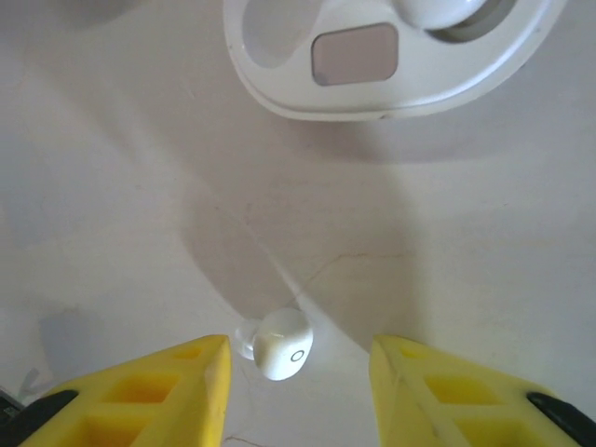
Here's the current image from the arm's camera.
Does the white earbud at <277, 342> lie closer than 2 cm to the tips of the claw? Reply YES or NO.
YES

